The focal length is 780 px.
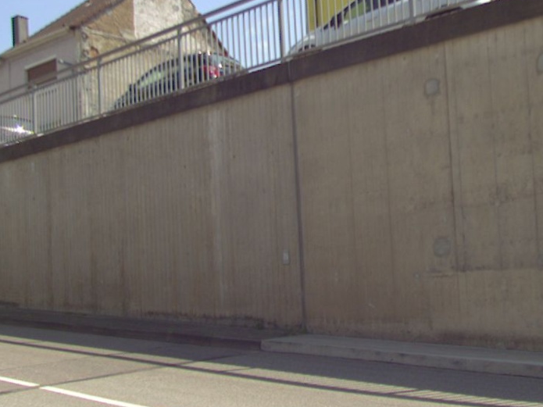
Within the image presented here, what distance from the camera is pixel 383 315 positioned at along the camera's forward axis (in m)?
11.1

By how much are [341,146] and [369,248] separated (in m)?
1.56

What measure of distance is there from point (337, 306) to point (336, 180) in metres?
1.84

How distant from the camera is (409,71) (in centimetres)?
1105

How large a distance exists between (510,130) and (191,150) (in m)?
5.92

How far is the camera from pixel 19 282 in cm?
1752

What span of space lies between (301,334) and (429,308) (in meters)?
2.19

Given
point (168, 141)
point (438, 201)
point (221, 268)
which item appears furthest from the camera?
point (168, 141)

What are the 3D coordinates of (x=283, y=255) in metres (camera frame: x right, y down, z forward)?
(0.19, 0.80, 12.35)

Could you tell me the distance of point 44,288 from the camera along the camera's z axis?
16834 millimetres

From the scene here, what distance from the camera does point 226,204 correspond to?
43.4 ft

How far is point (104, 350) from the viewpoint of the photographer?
38.3 ft

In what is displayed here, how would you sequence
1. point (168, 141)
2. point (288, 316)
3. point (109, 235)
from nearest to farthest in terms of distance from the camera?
point (288, 316)
point (168, 141)
point (109, 235)

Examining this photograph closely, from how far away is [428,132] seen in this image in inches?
424

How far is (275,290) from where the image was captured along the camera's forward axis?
12.4 meters

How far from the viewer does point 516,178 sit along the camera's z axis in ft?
32.5

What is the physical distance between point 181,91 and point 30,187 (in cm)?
515

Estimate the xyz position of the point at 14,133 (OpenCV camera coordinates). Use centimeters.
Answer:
(-593, -156, 1812)

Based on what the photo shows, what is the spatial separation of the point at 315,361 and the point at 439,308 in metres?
1.91

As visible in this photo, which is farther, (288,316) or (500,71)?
(288,316)

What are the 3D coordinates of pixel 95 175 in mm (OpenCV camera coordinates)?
(-3559, -546, 15820)

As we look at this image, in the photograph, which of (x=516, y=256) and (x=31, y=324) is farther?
(x=31, y=324)

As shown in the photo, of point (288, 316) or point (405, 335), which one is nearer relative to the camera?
point (405, 335)
